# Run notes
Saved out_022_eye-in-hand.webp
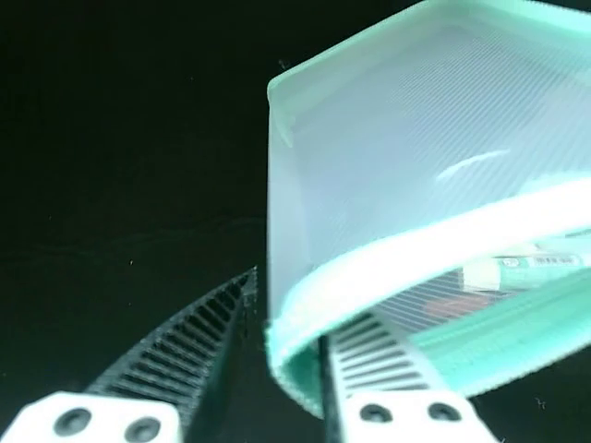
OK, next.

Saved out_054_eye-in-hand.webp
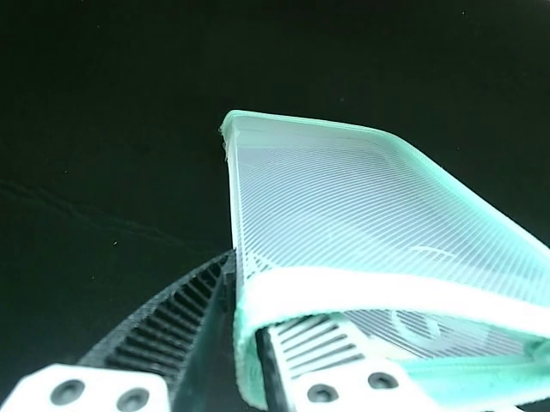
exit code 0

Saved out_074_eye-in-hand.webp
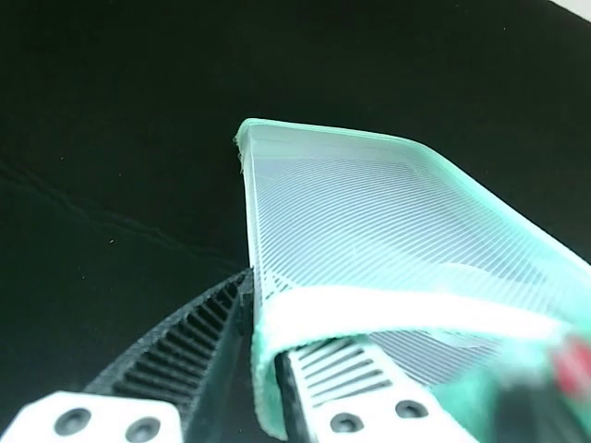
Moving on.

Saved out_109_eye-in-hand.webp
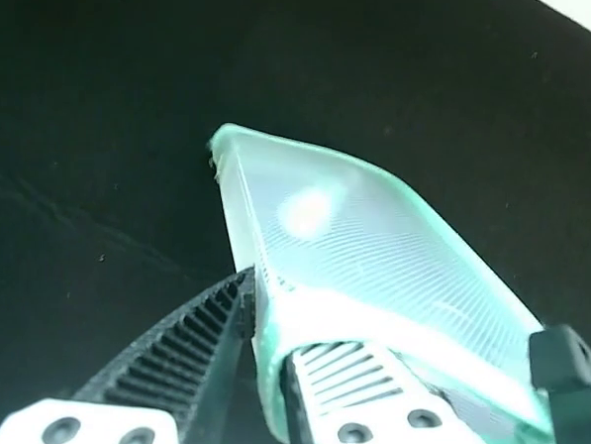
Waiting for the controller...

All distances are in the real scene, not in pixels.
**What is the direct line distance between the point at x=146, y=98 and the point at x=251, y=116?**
Roughly 2.4 inches.

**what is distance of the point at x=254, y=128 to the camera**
Maybe 10.9 inches.

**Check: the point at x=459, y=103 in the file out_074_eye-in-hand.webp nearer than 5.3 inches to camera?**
No

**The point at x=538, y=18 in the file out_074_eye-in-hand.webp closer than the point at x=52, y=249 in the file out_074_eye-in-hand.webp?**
No

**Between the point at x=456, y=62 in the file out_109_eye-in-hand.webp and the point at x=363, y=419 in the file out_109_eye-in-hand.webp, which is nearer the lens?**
the point at x=363, y=419 in the file out_109_eye-in-hand.webp

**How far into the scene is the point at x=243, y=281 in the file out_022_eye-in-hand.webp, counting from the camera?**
5.2 inches.

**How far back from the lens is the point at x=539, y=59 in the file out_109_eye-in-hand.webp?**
Roughly 12.6 inches from the viewpoint.

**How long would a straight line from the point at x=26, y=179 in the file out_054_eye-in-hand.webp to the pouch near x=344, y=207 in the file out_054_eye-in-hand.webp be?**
Somewhere around 8.1 inches.

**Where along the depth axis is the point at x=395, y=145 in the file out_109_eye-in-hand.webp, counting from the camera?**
About 11.7 inches from the camera.

